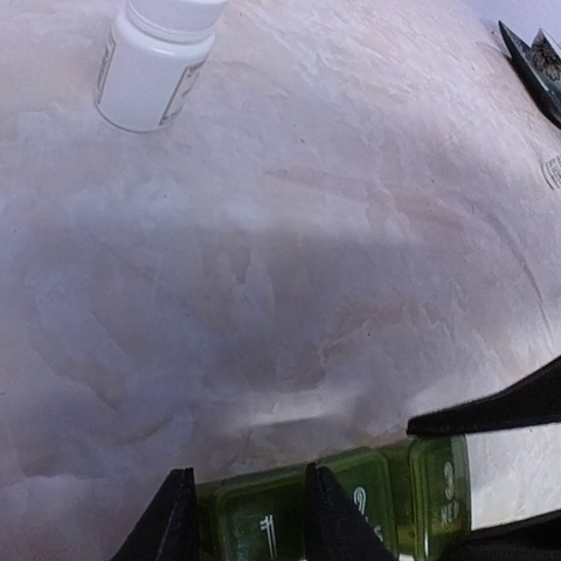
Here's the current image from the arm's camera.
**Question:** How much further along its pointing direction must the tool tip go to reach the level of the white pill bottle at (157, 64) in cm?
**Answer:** 6.6 cm

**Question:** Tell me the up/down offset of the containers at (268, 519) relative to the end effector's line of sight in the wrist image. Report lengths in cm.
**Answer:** Down: 0.1 cm

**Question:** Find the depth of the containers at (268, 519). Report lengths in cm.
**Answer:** 8.6 cm

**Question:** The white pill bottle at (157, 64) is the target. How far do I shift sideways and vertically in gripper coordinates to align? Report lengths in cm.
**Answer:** Left: 2.8 cm / up: 9.7 cm

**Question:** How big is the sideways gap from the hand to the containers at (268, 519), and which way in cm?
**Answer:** Right: 0.4 cm

